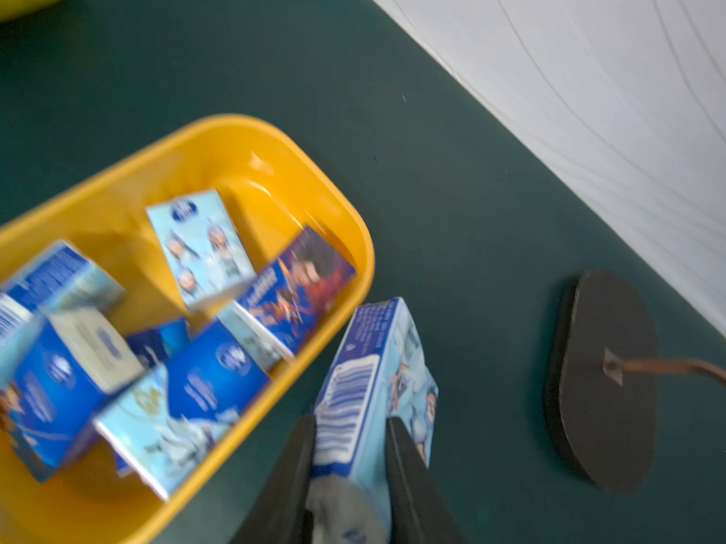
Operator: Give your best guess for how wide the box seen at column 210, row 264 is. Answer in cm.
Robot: 5.4 centimeters.
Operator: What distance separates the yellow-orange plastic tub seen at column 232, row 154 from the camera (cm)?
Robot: 26.7 centimeters.
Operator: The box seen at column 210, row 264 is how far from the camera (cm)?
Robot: 24.0 centimeters.
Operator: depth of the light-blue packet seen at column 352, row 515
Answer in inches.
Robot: 2.7 inches.
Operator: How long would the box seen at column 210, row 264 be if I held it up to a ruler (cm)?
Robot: 8.0 centimeters.
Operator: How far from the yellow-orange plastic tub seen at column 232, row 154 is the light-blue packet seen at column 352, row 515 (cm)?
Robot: 25.9 centimeters.
